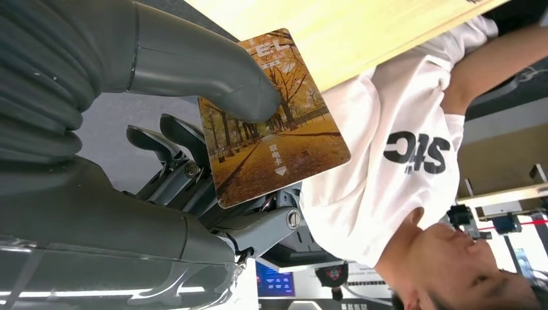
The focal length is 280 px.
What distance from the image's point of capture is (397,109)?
0.454 m
